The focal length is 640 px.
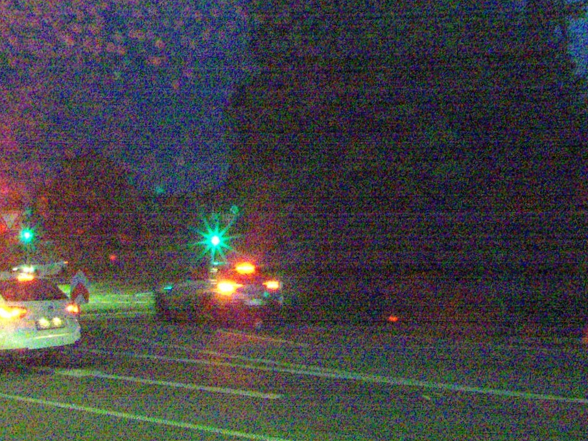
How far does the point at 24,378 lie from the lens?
826cm

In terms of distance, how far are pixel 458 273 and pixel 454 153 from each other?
3.45 meters

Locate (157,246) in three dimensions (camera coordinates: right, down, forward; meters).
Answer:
(-15.70, 2.85, 71.71)

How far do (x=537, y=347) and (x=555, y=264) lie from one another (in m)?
4.84

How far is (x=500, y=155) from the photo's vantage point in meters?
20.9

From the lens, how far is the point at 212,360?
33.4 ft

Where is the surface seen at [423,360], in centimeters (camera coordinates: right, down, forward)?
(214, 224, 1070)

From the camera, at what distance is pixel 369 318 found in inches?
758

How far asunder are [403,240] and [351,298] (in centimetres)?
284

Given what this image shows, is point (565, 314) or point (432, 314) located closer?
point (565, 314)

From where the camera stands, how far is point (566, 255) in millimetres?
17171

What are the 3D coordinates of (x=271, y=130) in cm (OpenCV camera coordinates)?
(-86, -318, 2398)

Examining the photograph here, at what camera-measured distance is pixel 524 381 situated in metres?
8.97

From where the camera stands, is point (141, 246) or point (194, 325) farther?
point (141, 246)

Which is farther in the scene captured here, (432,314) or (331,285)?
(331,285)

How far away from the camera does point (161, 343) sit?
487 inches

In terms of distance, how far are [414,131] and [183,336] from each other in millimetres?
9053

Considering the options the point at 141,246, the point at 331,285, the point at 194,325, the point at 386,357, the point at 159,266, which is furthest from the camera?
the point at 141,246

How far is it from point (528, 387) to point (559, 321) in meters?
8.40

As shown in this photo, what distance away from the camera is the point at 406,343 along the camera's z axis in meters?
13.1

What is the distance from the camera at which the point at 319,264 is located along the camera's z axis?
2510 centimetres

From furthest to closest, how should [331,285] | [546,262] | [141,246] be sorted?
[141,246], [331,285], [546,262]

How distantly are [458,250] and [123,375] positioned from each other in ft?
41.1
